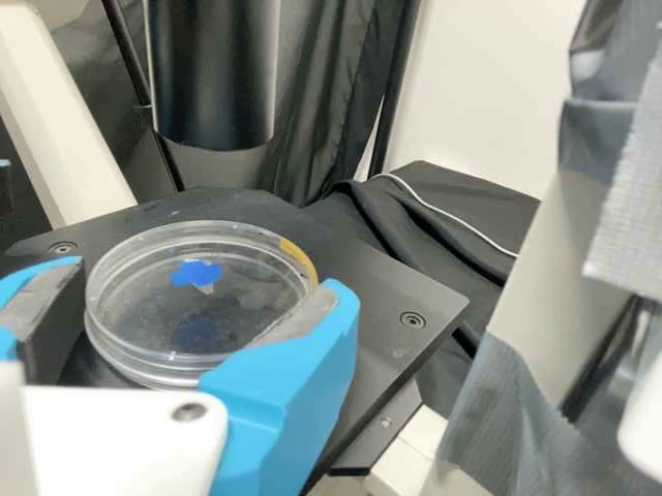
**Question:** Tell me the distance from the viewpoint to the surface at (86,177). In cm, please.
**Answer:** 27.7 cm

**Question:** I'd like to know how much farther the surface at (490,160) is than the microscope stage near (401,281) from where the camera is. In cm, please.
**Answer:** 61.5 cm

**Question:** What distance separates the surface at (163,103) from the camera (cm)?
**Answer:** 16.2 cm

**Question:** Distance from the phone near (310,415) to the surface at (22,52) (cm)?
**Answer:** I can't see the phone here.

